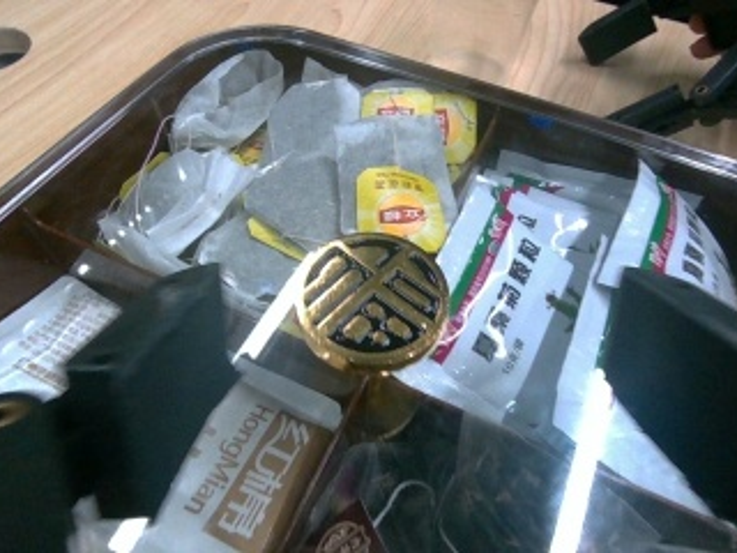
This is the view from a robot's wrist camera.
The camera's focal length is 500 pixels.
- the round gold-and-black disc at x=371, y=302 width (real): 3.0 cm
